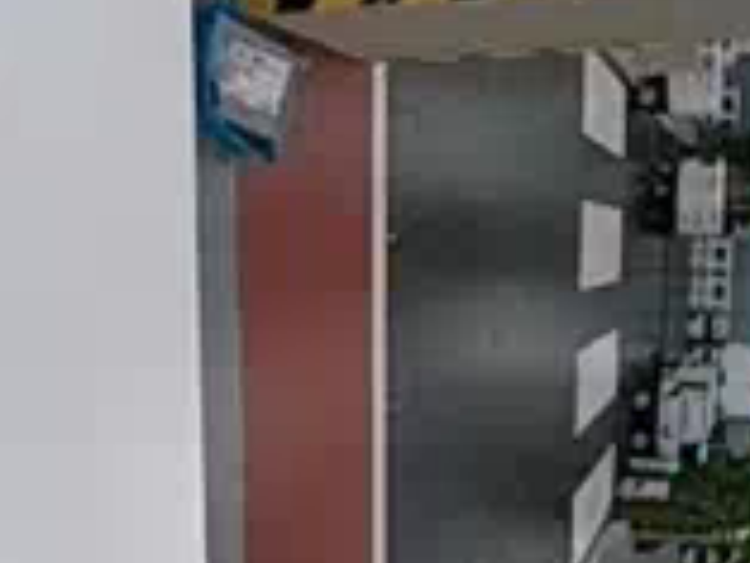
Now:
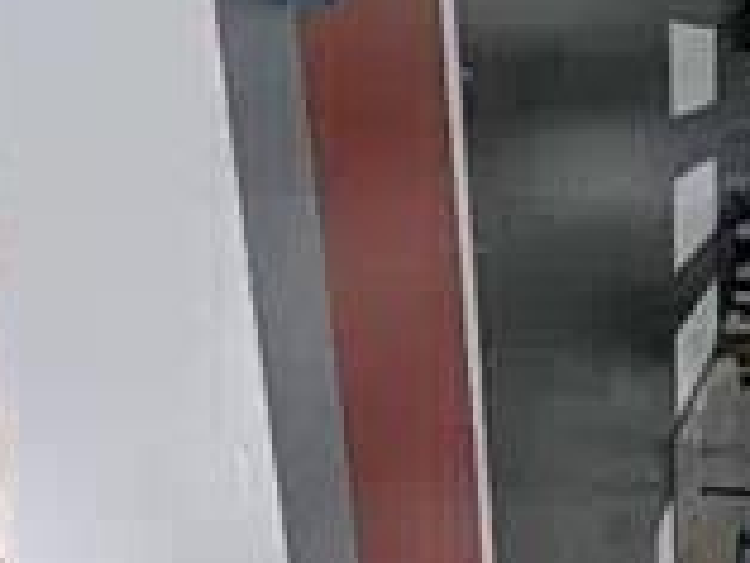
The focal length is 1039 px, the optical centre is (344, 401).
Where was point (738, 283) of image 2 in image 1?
[633, 451]
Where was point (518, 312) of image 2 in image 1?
[425, 467]
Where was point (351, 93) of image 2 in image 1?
[281, 246]
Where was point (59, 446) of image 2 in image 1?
out of view
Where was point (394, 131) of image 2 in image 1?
[319, 284]
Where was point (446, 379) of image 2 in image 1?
[351, 529]
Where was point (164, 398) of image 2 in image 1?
out of view
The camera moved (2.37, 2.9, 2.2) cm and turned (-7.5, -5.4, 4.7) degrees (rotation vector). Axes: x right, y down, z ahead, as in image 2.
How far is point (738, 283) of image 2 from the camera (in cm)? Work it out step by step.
Same point in image 1: (633, 451)
Lens distortion: small
Corrected for the turn = (633, 451) rotated by (7.5, 5.4, -4.7) degrees = (741, 285)
Disparity in x = 741 - 738 = 3 px, too small to triangulate
Depth by eye: about 908.9 cm
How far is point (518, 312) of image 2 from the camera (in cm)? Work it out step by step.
Same point in image 1: (425, 467)
Lens distortion: small
Corrected for the turn = (425, 467) rotated by (7.5, 5.4, -4.7) degrees = (524, 320)
Disparity in y = 320 - 312 = 8 px, too small to triangulate
Depth by eye: about 374.8 cm
